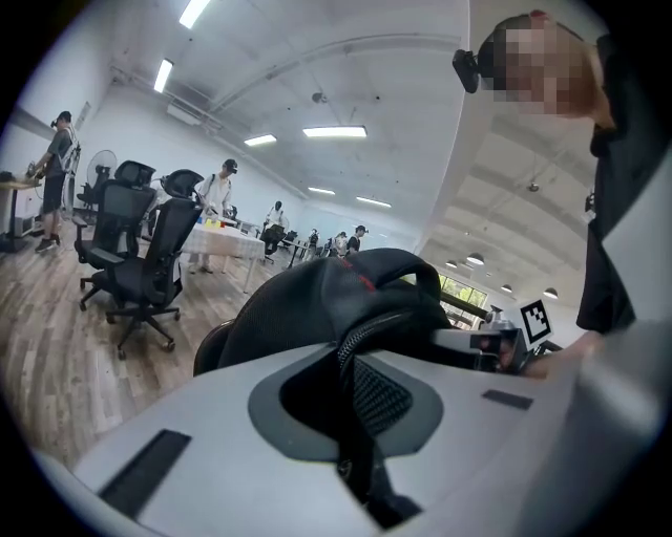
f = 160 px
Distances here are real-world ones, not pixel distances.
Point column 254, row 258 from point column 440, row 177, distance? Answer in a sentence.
Taking depth into account, point column 254, row 258 and point column 440, row 177 are 15.2 feet apart.

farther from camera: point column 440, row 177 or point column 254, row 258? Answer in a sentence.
Of the pair point column 440, row 177 and point column 254, row 258, the one farther out is point column 440, row 177.

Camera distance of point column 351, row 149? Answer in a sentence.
Point column 351, row 149 lies at roughly 12.3 feet from the camera.

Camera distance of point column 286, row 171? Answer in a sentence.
The z-distance from the camera to point column 286, row 171 is 17.3 feet.

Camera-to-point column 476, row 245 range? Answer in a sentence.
From the lens, point column 476, row 245 is about 17.4 feet away.

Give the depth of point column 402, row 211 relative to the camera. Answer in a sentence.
In camera coordinates, point column 402, row 211 has a depth of 18.2 feet.

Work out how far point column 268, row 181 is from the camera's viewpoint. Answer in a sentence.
Point column 268, row 181 appears at a camera distance of 16.7 feet.

